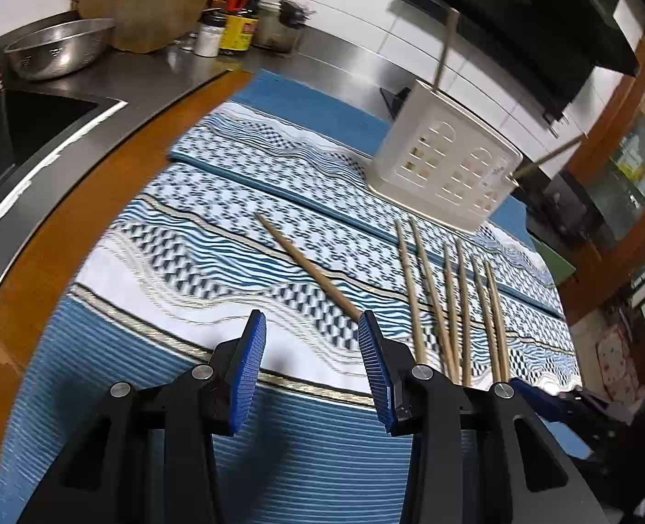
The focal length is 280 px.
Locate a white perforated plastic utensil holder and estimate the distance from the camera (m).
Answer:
(445, 165), 0.298 m

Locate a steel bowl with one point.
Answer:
(56, 52)

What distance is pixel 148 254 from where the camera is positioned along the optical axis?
0.575ft

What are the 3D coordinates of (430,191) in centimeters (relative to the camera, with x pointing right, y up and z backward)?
(13.5, 8.6, -32.8)

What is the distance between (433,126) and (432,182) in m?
0.073

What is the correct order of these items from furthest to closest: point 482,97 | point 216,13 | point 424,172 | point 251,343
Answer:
point 482,97, point 216,13, point 424,172, point 251,343

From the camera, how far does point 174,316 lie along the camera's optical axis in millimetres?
161

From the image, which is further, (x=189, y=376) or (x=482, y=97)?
(x=482, y=97)

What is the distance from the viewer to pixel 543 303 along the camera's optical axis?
373 mm

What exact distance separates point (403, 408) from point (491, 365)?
25.1cm

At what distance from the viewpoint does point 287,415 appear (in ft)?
0.506

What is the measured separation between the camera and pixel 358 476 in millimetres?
143

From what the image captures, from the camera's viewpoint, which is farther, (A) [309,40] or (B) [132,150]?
(A) [309,40]

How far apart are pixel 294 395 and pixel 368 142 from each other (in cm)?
39.1

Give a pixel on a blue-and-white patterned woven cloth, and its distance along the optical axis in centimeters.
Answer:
(199,243), 20.0 centimeters

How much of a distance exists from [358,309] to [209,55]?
2.238 ft

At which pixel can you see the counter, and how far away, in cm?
[79,234], 15.8 cm

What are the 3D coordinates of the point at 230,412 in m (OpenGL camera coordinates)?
(-0.024, -0.040, -0.064)

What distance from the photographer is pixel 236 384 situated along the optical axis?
0.240ft

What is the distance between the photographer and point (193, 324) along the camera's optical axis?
16.3 centimetres

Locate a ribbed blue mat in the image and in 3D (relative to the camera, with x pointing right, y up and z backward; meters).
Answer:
(318, 469), at (-0.001, -0.126, -0.139)

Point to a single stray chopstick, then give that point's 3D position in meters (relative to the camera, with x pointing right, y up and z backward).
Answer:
(309, 266), at (-0.010, -0.004, -0.227)

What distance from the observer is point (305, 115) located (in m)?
0.404
